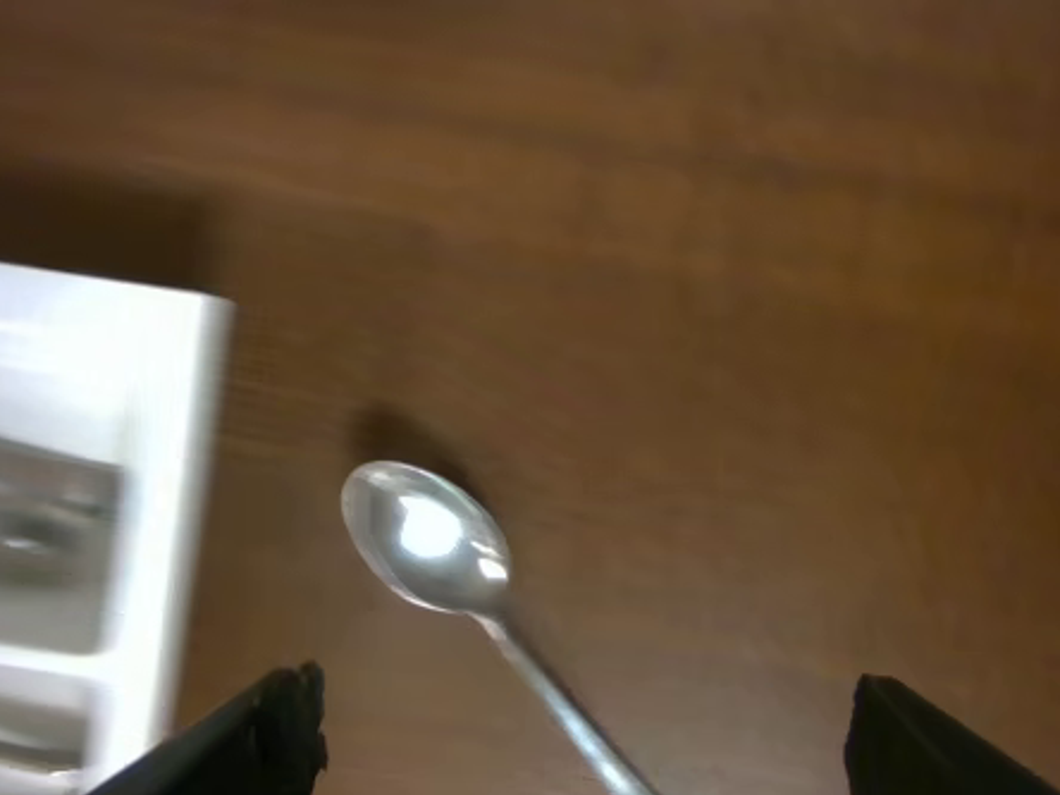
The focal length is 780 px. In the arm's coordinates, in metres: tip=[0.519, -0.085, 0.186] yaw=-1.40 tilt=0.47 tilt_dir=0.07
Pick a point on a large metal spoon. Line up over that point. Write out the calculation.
Large metal spoon: at (430, 545)
Going straight down, the gripper lands at: (550, 541)
Error right in the picture: about -0.044 m
Error up in the picture: about -0.002 m
Picture right, in the arm's axes = (cos(yaw), sin(yaw)) = (cos(-1.40), sin(-1.40)) = (0.170, -0.985)
Picture up, in the arm's axes = (-sin(yaw), cos(yaw)) = (0.985, 0.170)
Move = error right * picture right + error up * picture up = -0.044 * (0.170, -0.985) + (-0.002) * (0.985, 0.170) = (-0.009, 0.043) m
Goal = tip + move = (0.519, -0.085) + (-0.009, 0.043) = (0.510, -0.042) m
Distance to move = sqrt((-0.009)^2 + 0.043^2) = 0.044 m
Already lined up (within 0.02 m)? 0.044 >= 0.02, so no
